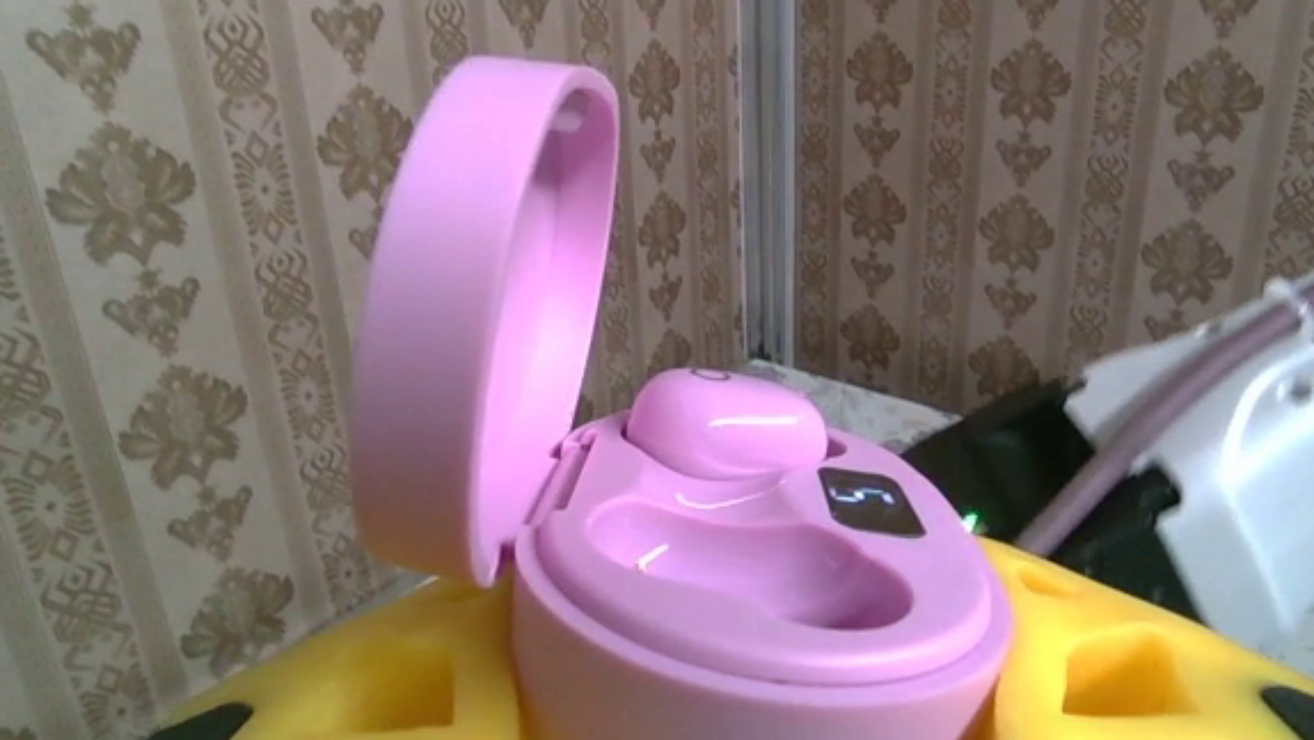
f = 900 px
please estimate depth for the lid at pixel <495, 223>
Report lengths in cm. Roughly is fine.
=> 5 centimetres
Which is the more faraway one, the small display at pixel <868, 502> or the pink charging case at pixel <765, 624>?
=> the small display
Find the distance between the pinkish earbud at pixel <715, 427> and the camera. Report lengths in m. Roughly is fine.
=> 0.09 metres
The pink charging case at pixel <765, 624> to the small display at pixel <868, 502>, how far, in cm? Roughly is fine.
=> 3 centimetres
